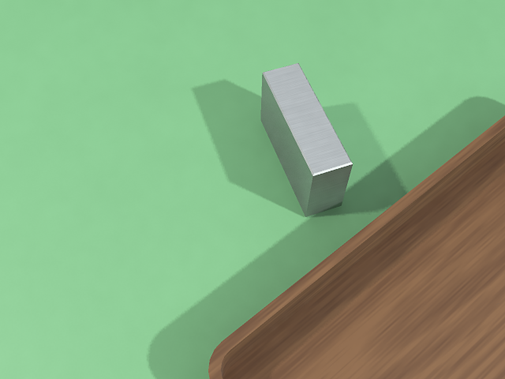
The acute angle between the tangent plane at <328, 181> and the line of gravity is 0°.
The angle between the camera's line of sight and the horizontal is 59°.
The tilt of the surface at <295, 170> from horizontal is 90°.
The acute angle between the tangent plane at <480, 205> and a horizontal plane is 0°.
